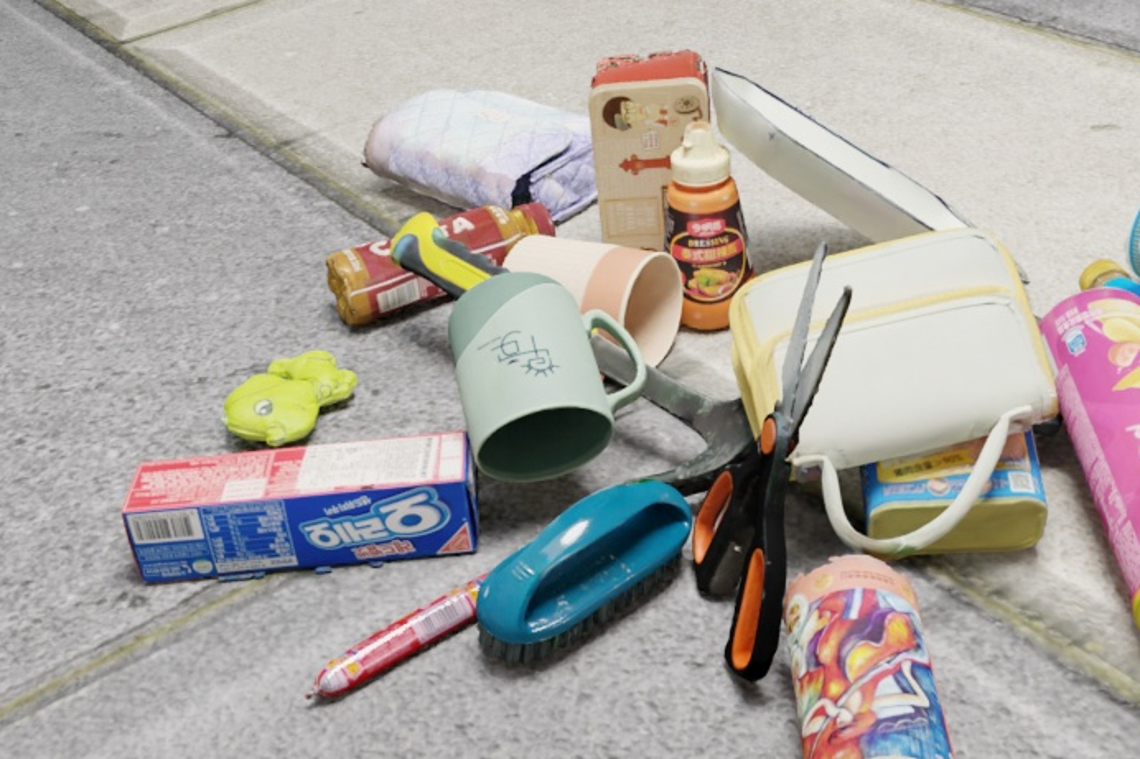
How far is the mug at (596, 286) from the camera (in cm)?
104.6
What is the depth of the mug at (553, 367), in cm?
90.6
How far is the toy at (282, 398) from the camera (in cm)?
103.6
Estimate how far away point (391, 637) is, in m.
0.822
